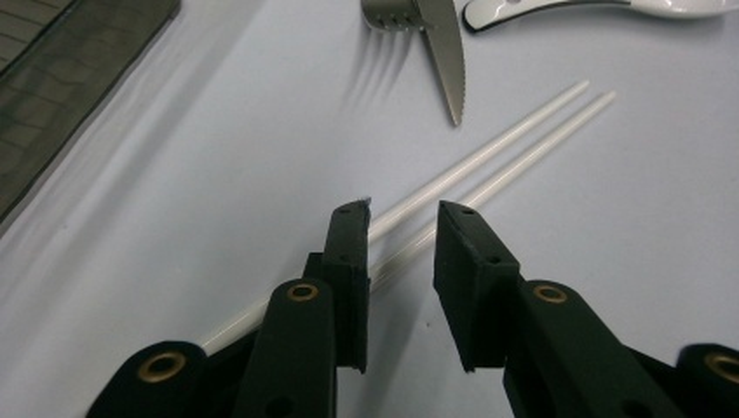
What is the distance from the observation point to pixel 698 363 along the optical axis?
56mm

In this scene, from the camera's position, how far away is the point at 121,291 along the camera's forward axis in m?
0.121

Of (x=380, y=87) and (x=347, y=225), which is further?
(x=380, y=87)

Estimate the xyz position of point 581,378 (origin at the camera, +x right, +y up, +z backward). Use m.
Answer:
(0.029, -0.023, -0.051)

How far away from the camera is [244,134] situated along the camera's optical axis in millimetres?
143

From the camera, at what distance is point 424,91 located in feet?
0.498

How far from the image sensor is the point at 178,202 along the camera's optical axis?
13.3 centimetres

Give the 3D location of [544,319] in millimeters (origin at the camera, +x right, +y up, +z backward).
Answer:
(30, -19, -63)

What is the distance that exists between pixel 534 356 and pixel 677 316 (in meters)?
0.096

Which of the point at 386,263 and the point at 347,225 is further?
the point at 386,263

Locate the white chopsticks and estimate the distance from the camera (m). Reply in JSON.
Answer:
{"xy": [488, 152], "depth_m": 0.143}

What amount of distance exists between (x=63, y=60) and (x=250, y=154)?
0.216ft

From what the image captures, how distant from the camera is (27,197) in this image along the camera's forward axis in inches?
5.08

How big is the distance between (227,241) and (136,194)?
3.9 cm

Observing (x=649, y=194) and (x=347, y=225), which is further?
(x=649, y=194)

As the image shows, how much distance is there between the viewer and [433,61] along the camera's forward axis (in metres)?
0.157

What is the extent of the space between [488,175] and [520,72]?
0.168 feet

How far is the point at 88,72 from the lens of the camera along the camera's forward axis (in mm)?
133
